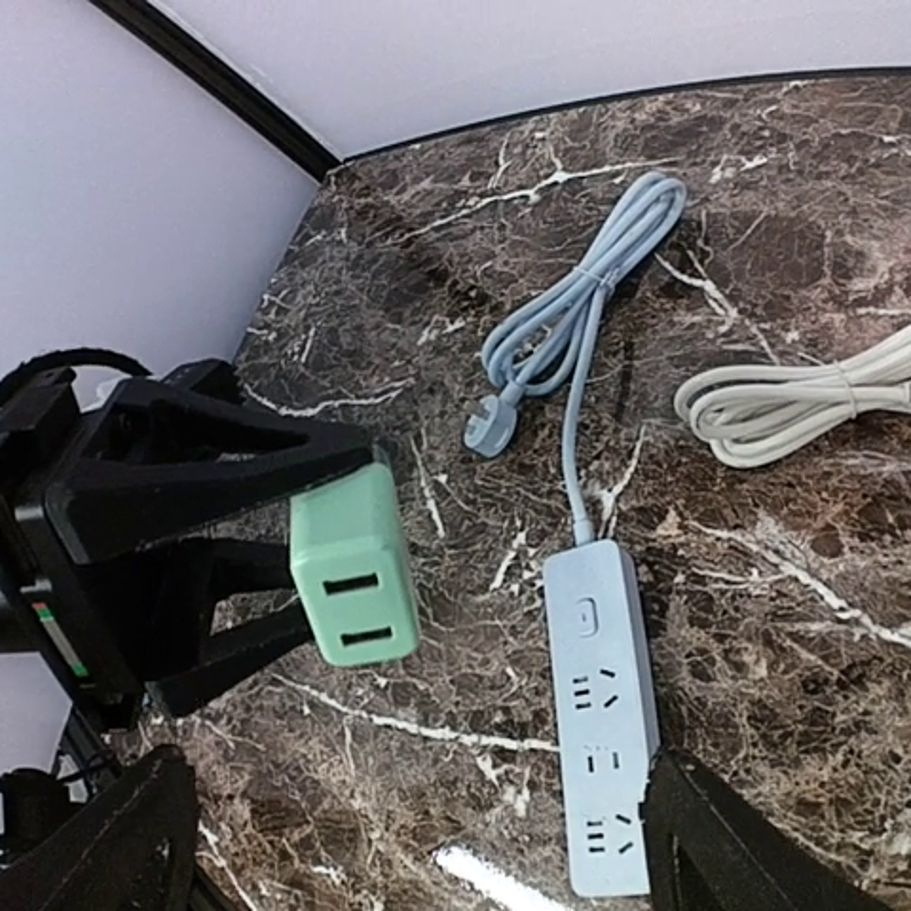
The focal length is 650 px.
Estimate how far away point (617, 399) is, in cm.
37.3
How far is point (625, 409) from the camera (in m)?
0.367
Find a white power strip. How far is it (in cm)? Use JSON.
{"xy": [593, 596], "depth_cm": 30.7}
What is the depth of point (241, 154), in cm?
71.1
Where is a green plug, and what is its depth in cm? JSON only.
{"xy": [352, 577], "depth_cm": 14.8}
